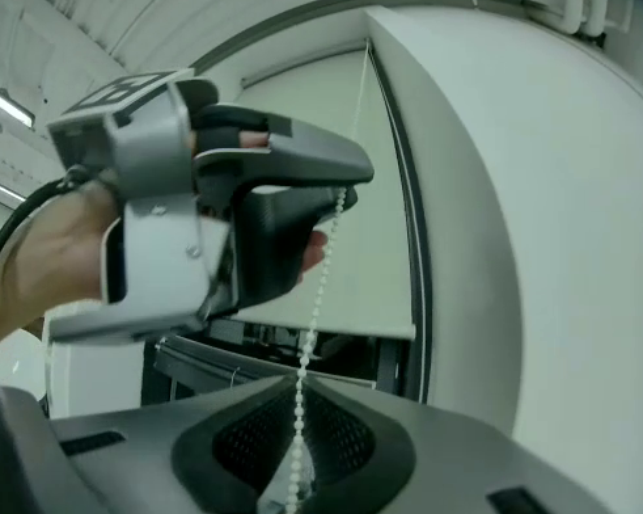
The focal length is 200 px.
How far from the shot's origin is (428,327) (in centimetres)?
29.4

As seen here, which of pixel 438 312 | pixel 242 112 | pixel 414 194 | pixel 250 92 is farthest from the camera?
pixel 250 92

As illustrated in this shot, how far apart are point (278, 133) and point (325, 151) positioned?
0.099 ft

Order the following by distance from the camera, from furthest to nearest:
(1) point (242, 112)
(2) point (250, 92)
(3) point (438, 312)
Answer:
1. (2) point (250, 92)
2. (3) point (438, 312)
3. (1) point (242, 112)

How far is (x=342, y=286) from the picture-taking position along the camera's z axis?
358mm

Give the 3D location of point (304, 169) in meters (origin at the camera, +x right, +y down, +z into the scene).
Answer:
(-0.009, -0.052, 0.113)

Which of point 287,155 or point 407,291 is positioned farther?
point 407,291

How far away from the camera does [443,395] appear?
24.1 cm

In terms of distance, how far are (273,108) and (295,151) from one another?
813 mm

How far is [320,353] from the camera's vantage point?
1.217 ft

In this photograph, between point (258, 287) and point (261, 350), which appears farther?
point (261, 350)

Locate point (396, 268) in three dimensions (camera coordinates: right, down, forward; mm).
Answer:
(133, 19, 345)

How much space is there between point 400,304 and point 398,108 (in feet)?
1.83

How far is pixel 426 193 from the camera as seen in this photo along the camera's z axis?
14.88 inches

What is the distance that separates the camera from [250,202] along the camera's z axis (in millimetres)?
126

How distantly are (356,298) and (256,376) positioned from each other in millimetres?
287

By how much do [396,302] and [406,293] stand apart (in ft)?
0.08

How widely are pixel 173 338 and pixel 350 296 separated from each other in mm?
582

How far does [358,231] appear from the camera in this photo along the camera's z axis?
389mm

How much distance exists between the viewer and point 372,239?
1.231ft

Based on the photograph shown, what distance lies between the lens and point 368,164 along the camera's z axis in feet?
0.42

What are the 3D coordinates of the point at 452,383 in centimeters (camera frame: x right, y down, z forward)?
(20.6, 18.7, 24.3)
